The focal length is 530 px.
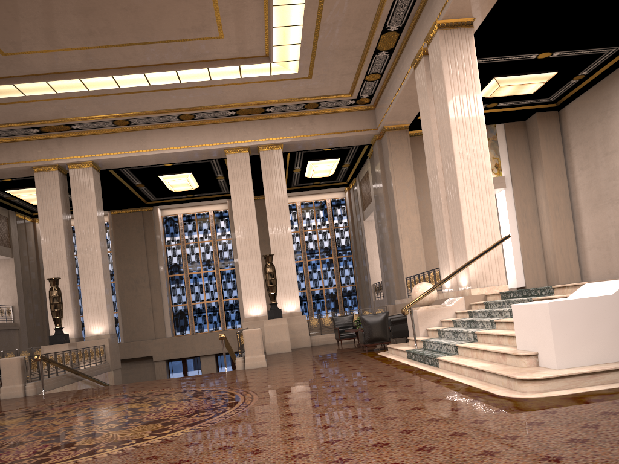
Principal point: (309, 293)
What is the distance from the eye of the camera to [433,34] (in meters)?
10.7

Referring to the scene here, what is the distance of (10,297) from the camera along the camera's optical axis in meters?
20.5

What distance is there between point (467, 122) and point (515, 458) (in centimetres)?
863

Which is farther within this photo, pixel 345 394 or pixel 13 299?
pixel 13 299

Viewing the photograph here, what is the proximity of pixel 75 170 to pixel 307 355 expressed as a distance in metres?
9.41

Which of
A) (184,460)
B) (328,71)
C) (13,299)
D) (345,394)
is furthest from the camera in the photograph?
(13,299)

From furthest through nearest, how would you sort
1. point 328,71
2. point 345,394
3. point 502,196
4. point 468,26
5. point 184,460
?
1. point 502,196
2. point 328,71
3. point 468,26
4. point 345,394
5. point 184,460

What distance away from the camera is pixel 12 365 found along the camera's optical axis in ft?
35.0

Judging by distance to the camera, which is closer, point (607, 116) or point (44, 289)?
point (607, 116)

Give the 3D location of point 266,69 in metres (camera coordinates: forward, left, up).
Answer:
(13.59, 1.09, 5.72)

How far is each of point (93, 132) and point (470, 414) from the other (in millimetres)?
15219

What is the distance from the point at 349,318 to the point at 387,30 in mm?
7553

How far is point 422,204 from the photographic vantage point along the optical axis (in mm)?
16807

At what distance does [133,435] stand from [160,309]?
18160mm

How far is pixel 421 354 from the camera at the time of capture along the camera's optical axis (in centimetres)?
833

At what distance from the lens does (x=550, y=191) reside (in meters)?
16.4

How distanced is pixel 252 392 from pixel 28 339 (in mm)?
17017

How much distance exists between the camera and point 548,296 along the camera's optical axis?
7.24 m

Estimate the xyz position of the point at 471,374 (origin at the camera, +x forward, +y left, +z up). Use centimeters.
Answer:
(632, -192, -96)

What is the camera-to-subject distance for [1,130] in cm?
1528

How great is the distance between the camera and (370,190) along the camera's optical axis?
63.6 feet

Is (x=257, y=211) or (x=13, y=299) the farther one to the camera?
(x=257, y=211)

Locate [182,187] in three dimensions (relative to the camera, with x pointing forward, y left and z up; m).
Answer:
(20.19, 4.82, 4.00)
